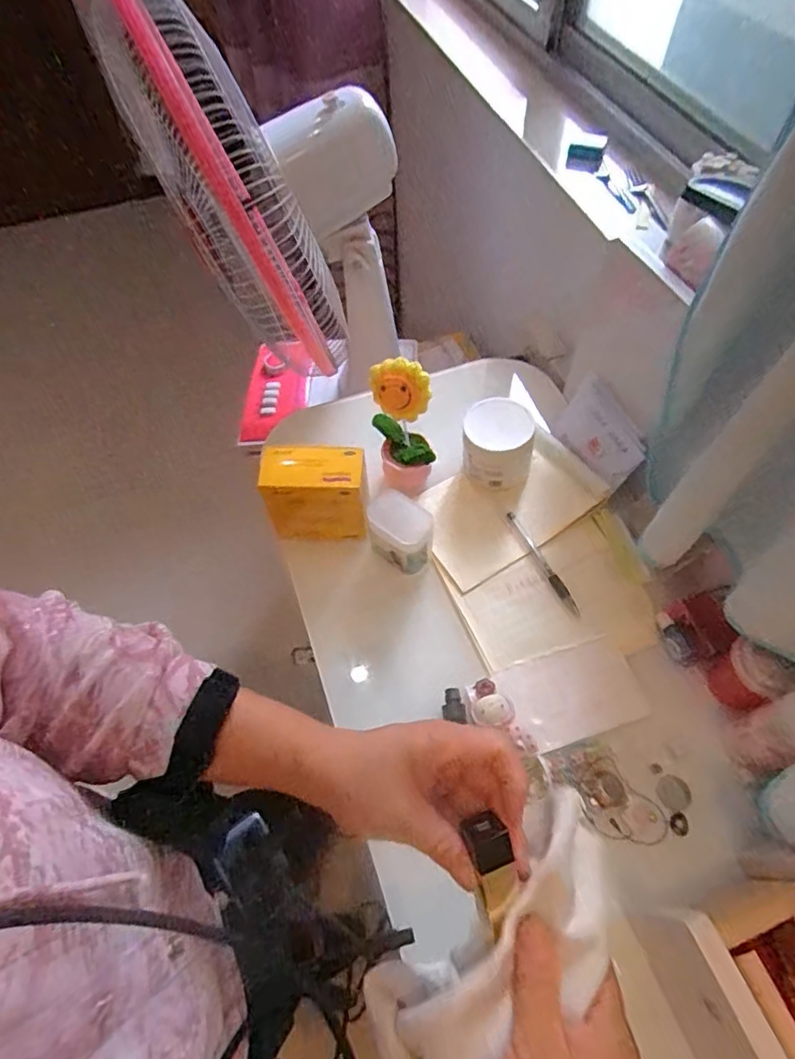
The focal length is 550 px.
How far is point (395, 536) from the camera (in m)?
0.530
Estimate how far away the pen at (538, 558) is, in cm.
57.8
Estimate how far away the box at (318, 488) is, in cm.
57.3
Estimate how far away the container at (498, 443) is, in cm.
59.2
